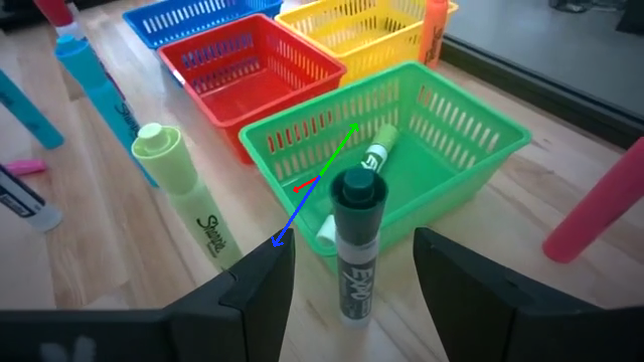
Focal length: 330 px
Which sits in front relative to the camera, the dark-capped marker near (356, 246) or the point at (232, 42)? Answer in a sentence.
Measured from the camera, the closer of the dark-capped marker near (356, 246) and the point at (232, 42) is the dark-capped marker near (356, 246).
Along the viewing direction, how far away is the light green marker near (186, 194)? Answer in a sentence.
The light green marker near (186, 194) has a depth from the camera of 13.8cm.
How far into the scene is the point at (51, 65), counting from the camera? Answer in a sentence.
The estimated depth of the point at (51, 65) from the camera is 41.7cm.
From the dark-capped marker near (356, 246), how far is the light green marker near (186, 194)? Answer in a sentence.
The distance from the dark-capped marker near (356, 246) to the light green marker near (186, 194) is 7.5cm.
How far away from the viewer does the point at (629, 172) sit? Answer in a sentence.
The point at (629, 172) lies at roughly 14.8cm from the camera.
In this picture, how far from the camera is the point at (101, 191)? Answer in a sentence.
The scene depth at the point at (101, 191) is 26.9cm.
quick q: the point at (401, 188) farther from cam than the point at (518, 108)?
No
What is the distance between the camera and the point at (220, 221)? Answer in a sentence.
The point at (220, 221) has a depth from the camera of 16.1cm.
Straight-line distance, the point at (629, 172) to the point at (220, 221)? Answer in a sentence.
The 3D distance between the point at (629, 172) and the point at (220, 221) comes to 19.3cm.
